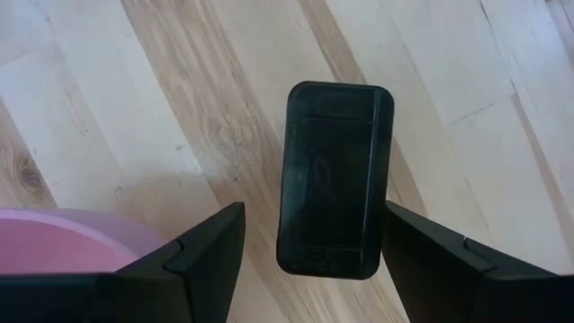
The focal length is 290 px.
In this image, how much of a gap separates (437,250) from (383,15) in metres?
0.138

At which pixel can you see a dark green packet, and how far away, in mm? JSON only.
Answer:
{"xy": [334, 180], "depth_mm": 83}

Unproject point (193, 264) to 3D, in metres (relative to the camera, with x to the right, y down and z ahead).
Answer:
(-0.020, 0.021, 0.061)

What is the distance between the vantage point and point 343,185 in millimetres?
83

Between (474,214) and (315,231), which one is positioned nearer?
(315,231)

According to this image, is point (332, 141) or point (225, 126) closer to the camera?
point (332, 141)

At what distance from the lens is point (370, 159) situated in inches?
3.24

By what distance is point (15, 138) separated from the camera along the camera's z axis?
170 millimetres

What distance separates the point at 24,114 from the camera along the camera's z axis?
0.554 ft

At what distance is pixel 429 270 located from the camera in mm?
74

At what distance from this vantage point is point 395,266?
9.1 centimetres

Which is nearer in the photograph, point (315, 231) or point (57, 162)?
point (315, 231)

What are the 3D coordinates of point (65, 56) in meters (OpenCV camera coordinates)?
(-0.130, -0.062, 0.167)

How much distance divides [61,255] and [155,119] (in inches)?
3.50

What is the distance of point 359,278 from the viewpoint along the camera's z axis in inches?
3.37

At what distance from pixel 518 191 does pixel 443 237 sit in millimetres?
126

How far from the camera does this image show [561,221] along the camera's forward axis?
0.534 feet

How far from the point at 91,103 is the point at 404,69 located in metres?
0.180
